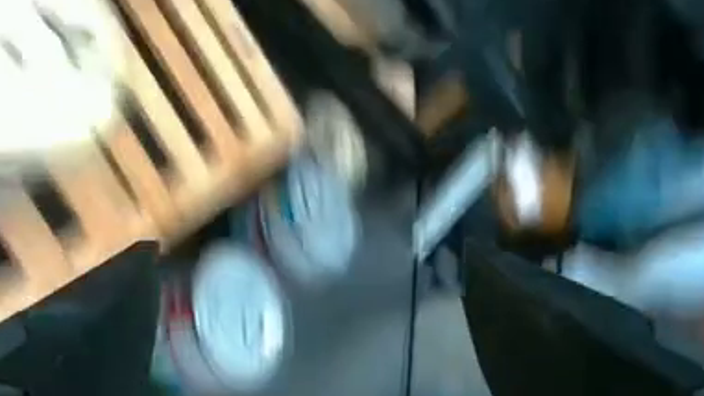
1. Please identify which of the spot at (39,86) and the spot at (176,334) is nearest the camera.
The spot at (39,86)
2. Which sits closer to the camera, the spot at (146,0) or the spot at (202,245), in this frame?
The spot at (146,0)
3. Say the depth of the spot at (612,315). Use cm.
About 8.3 centimetres
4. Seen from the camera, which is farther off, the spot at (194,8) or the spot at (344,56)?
The spot at (344,56)
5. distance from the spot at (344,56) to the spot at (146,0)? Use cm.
About 46.4 centimetres
